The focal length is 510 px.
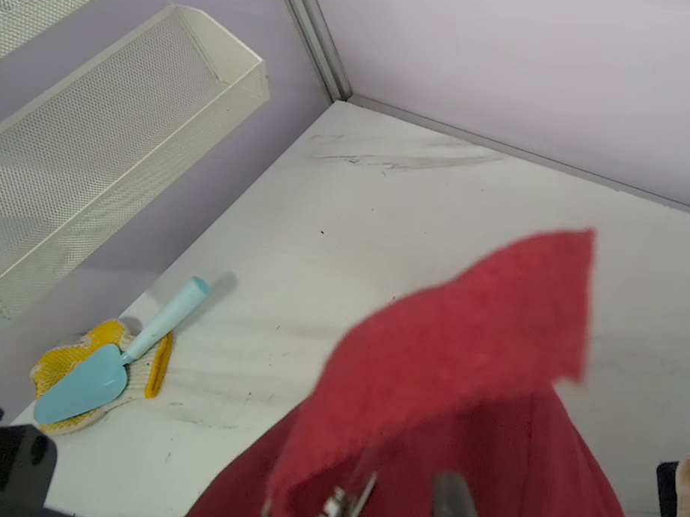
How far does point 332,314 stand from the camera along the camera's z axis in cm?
55.1

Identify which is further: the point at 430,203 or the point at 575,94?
the point at 430,203

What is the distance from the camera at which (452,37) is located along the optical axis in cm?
55.4

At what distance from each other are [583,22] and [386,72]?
0.319 m

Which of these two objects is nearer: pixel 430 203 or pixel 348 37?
pixel 430 203

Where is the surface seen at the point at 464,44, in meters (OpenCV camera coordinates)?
(0.137, -0.228, 0.548)

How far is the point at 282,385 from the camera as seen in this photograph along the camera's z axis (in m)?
0.527

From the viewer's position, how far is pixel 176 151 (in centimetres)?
51.4

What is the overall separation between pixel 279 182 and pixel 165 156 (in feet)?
0.720

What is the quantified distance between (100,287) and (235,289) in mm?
180

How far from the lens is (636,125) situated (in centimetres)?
45.6

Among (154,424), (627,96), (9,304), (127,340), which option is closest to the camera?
(627,96)

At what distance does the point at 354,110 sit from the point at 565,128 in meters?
0.321

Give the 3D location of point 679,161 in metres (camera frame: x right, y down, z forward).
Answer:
(0.329, -0.089, 0.449)

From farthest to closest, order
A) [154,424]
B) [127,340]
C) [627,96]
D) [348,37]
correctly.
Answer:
[348,37], [127,340], [154,424], [627,96]

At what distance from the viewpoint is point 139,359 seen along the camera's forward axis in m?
0.609

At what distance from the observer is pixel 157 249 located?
710mm

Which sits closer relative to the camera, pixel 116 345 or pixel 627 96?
pixel 627 96

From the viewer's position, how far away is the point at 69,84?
55.0 centimetres

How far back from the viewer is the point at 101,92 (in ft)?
1.870

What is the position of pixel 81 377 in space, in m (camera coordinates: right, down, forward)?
(-0.276, 0.116, 0.608)

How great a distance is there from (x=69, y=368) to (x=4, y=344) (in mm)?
75

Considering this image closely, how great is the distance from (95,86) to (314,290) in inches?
11.93
